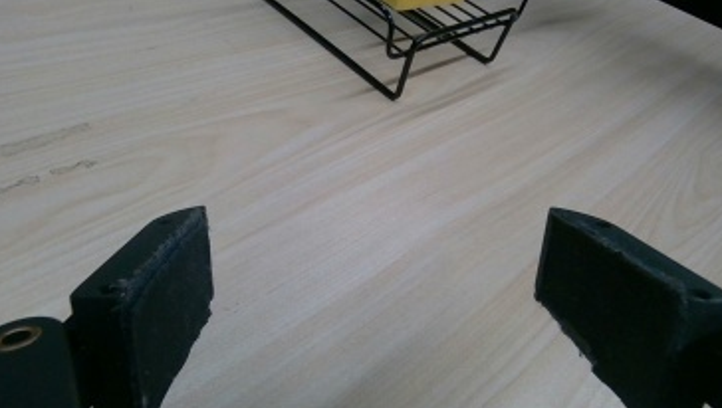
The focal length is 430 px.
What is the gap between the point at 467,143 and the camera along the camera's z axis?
26.5 centimetres

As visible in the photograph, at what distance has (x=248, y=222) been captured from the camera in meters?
0.19

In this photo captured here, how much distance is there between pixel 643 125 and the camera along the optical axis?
1.065ft

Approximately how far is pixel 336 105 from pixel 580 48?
26.4 cm

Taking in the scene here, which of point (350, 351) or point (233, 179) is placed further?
point (233, 179)

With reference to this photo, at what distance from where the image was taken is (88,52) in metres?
0.24

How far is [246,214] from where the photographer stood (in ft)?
0.64

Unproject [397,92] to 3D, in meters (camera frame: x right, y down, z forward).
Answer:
(0.023, -0.071, 0.275)

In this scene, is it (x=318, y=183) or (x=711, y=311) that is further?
(x=318, y=183)

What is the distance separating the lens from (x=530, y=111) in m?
0.30

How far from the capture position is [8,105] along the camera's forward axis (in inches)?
8.03

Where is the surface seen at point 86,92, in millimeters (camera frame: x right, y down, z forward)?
(-149, -61, 222)

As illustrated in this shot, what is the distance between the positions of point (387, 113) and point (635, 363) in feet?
0.70

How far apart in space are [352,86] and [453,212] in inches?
4.42

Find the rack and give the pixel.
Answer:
(393, 50)

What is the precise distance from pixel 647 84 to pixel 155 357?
1.411 feet

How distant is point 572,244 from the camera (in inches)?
3.44

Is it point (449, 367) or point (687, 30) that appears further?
point (687, 30)
